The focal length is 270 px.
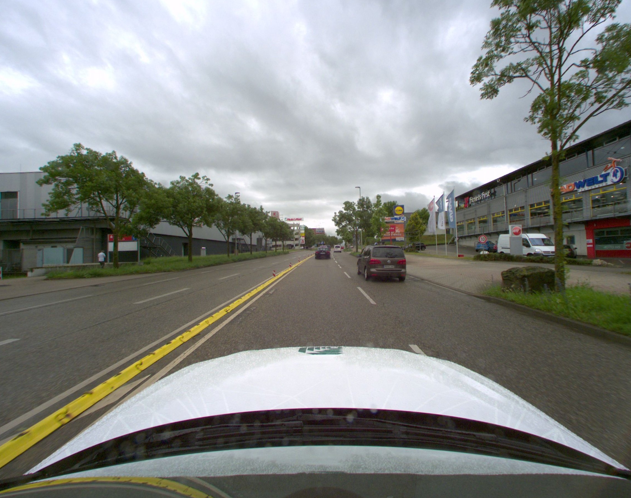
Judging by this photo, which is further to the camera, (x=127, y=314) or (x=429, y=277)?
(x=429, y=277)

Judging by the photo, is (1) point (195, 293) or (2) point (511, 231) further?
(2) point (511, 231)

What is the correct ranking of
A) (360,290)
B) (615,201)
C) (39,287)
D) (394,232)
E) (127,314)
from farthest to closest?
(394,232) > (615,201) > (39,287) > (360,290) > (127,314)

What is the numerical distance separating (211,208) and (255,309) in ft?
77.1

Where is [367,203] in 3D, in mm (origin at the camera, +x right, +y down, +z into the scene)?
(6698, -5922, 34812)

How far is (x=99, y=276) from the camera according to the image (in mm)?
17236

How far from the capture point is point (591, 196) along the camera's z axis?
89.2 feet

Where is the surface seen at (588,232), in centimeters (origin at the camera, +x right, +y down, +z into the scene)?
(2835, -174, 2767)

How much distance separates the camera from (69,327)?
5634 mm

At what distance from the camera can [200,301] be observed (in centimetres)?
786

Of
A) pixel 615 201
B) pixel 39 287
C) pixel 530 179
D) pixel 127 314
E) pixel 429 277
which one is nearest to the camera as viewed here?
pixel 127 314

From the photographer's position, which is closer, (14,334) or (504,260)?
(14,334)

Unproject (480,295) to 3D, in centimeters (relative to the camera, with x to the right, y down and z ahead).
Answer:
(489, 137, 799)

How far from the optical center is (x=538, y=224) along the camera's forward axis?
32.3 meters

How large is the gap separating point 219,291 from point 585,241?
36865 millimetres

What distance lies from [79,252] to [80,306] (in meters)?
27.9

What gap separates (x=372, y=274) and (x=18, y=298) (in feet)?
45.8

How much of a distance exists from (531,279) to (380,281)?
17.5ft

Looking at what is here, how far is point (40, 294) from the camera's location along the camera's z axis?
11.4 metres

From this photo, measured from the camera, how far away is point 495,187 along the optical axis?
43724 mm

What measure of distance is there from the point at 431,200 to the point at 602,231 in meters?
16.7

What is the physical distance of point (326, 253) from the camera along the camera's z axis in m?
30.9

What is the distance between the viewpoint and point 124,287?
12053mm
